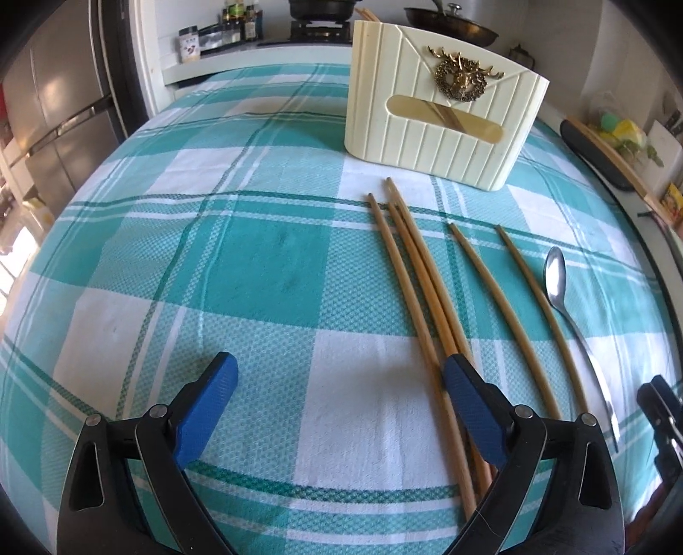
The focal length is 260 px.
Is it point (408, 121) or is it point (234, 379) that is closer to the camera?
point (234, 379)

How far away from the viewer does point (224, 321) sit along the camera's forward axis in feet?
0.413

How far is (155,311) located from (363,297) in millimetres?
119

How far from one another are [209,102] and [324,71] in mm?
258

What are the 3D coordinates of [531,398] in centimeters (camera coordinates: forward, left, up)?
(10.7, -10.7, -6.5)

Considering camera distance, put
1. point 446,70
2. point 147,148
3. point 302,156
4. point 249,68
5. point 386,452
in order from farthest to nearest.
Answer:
point 249,68 → point 147,148 → point 302,156 → point 446,70 → point 386,452

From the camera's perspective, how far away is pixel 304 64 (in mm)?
452

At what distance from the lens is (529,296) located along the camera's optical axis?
146 mm

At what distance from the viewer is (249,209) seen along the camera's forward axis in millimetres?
172

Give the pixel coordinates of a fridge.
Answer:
(64, 115)

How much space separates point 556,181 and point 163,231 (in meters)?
0.452

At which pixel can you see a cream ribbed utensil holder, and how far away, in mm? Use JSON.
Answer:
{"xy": [444, 115], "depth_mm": 161}

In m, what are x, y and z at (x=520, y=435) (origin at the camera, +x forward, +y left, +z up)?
(0.055, -0.054, -0.045)

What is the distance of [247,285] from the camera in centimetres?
13.9

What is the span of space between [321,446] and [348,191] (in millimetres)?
165

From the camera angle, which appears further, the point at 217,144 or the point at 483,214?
the point at 217,144

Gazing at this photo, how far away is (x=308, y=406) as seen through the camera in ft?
0.349

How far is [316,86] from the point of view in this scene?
1.159ft

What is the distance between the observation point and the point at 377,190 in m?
0.191

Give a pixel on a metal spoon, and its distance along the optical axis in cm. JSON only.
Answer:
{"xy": [559, 282], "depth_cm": 14.2}
